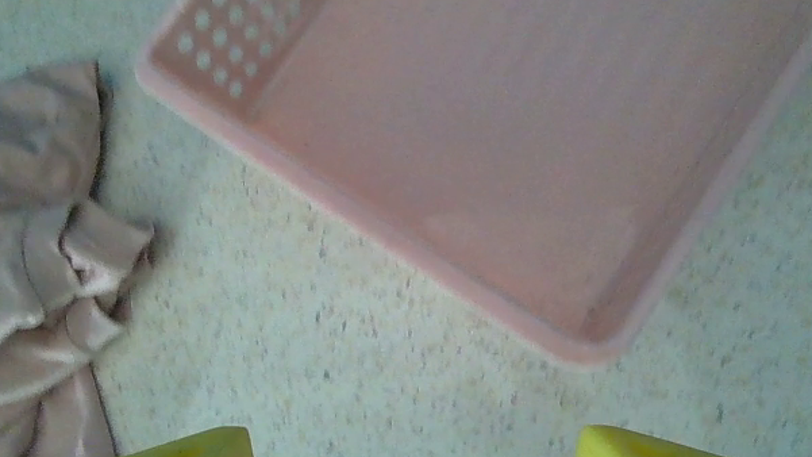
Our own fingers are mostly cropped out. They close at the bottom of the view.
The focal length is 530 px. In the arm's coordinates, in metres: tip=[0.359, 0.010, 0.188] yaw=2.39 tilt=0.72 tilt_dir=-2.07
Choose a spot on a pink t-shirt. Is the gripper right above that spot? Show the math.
Pink t-shirt: at (38, 291)
Spot straight below the gripper: (489, 405)
Offset right in the image ≈ -0.230 m
Offset up in the image ≈ 0.060 m
Image right, in the arm's axes = (cos(yaw), sin(yaw)) = (cos(2.39), sin(2.39)) = (-0.731, 0.683)
Image up, in the arm's axes = (-sin(yaw), cos(yaw)) = (-0.683, -0.731)
Move = offset right · image right + offset up · image up = -0.230 · (-0.731, 0.683) + 0.060 · (-0.683, -0.731) = (0.127, -0.201) m
Target = tip + move = (0.359, 0.010) + (0.127, -0.201) = (0.486, -0.191) m
Distance to move = √(0.127² + (-0.201)²) = 0.238 m
Lined up (within 0.02 m)? 0.238 ≥ 0.02, so no
